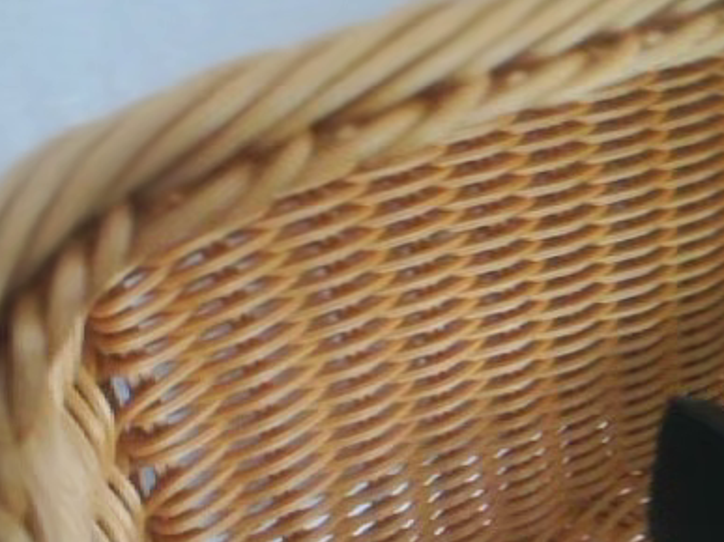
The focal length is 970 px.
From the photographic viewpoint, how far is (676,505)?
0.393ft

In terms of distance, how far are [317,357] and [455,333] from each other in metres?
0.035

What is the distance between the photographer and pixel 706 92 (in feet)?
0.779

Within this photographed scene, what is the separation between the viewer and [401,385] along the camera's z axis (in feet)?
0.746

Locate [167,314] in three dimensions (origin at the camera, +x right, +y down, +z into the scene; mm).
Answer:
(-40, 9, 198)

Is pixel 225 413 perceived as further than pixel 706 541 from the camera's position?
Yes

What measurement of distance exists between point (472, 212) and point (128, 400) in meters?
0.087

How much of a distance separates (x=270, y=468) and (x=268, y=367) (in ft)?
0.080

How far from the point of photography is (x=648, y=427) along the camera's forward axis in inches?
10.38

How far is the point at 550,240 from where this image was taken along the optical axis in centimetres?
23.3

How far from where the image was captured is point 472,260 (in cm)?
22.6

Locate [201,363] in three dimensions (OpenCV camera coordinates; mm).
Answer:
(-34, 20, 204)

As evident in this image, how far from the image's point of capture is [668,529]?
0.400 feet

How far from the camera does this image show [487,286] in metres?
0.229

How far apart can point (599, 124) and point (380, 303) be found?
0.067 m

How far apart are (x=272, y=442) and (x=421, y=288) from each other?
0.159ft

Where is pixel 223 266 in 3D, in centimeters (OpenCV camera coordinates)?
(-2.9, -0.1, 20.1)

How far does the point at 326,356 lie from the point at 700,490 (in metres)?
0.114

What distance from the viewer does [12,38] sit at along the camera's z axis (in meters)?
0.188
